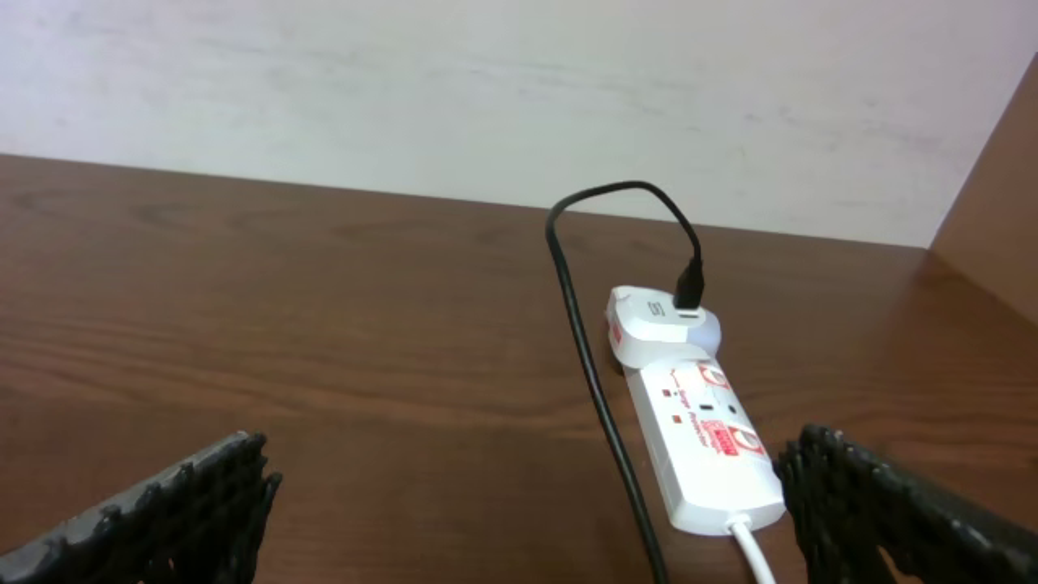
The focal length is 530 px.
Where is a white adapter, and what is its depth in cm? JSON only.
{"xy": [711, 463], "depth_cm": 27.5}
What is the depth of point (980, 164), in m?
0.576
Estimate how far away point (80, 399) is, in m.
0.300
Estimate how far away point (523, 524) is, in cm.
26.2
